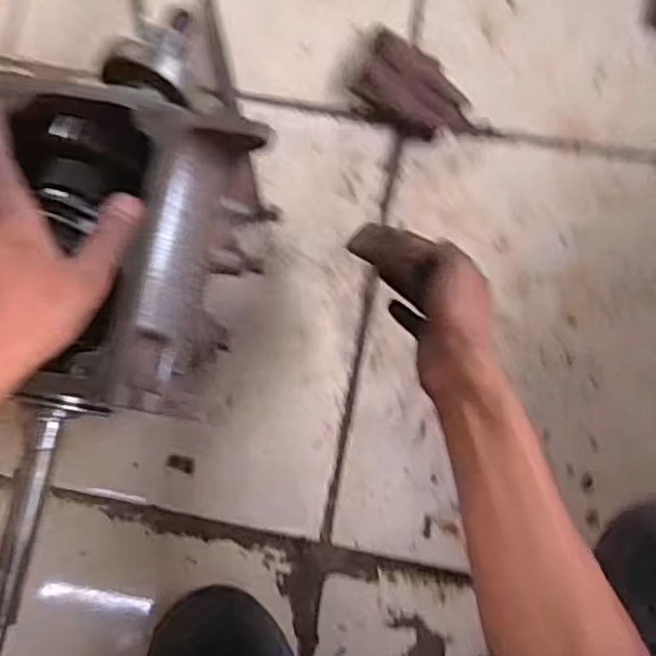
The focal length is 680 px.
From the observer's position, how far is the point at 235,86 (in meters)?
0.66

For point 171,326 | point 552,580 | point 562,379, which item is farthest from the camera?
point 562,379

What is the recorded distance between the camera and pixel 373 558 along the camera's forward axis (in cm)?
59.4

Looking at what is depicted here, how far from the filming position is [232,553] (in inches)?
23.75

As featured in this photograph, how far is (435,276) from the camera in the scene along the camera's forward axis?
472 millimetres

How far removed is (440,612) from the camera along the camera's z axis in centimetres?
58.3

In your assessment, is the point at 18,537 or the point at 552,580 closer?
the point at 552,580

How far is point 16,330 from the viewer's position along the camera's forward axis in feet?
1.13

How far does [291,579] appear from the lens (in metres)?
0.60

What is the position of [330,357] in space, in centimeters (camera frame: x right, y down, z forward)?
(0.3, 2.7, 62.3)

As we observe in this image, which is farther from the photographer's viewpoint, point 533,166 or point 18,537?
point 533,166

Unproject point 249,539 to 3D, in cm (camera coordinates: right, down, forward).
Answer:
(-7.1, 18.9, 60.6)

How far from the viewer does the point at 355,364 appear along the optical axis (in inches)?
24.44

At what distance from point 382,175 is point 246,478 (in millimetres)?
310

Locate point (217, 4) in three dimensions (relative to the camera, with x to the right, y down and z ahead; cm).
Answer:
(-11.1, -32.5, 68.0)

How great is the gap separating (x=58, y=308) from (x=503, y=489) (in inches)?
10.65

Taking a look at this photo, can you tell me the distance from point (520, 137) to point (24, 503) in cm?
52.4

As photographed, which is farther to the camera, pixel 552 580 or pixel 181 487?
pixel 181 487

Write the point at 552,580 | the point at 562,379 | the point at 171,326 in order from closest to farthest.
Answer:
the point at 552,580, the point at 171,326, the point at 562,379

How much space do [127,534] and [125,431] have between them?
0.09 meters

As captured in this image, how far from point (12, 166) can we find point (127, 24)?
374 millimetres

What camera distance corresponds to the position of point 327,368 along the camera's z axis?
2.041ft

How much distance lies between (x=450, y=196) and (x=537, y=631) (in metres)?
0.40
